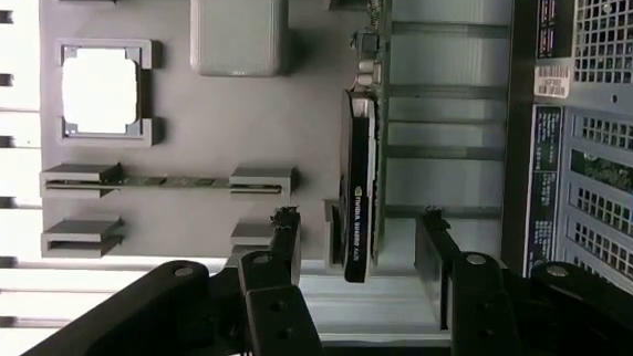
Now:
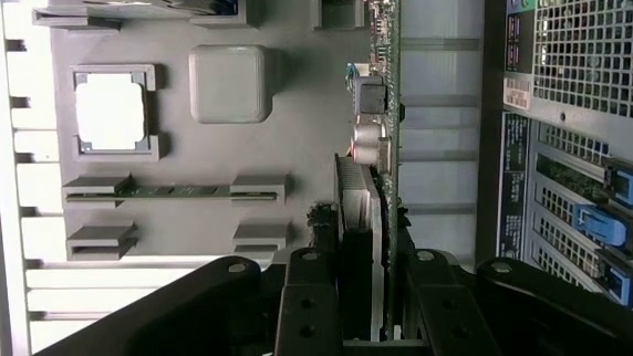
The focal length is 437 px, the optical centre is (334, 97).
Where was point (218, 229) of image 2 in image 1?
[214, 227]
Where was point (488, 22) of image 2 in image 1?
[519, 5]
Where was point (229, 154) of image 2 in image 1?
[230, 143]
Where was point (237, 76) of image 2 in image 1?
[248, 18]
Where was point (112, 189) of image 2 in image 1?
[97, 177]
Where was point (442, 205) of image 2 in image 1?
[462, 208]
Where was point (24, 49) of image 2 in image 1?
[11, 21]
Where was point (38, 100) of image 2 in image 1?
[21, 77]
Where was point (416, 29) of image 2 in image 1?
[437, 13]
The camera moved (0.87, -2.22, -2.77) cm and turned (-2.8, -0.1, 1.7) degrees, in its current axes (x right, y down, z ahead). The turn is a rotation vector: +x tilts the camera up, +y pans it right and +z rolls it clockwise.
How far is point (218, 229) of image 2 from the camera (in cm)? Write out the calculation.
Same point in image 1: (214, 227)
Lens distortion: small
With the camera's turn undone = (214, 227) rotated by (2.8, 0.1, -1.7) degrees = (220, 207)
Disparity in y = 207 − 229 = -22 px
Pixels from centre = 207 − 97 = 110 px
Depth = (focal length × move down − pixels from centre × move ahead) / disparity = (437 × (-2.22) − 110 × (-2.77)) / (-22) = (-970.14 − (-304.7)) / (-22) = -665.44 / (-22) = 30.2 cm
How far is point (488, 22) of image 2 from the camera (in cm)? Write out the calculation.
Same point in image 1: (519, 5)
Lens distortion: small
With the camera's turn undone = (519, 5) rotated by (2.8, 0.1, -1.7) degrees = (519, -23)
Disparity in y = -23 − 22 = -45 px
Pixels from centre = -23 − 97 = -120 px
Depth = (focal length × move down − pixels from centre × move ahead) / disparity = (437 × (-2.22) − (-120) × (-2.77)) / (-45) = (-970.14 − 332.4) / (-45) = -1302.54 / (-45) = 28.9 cm
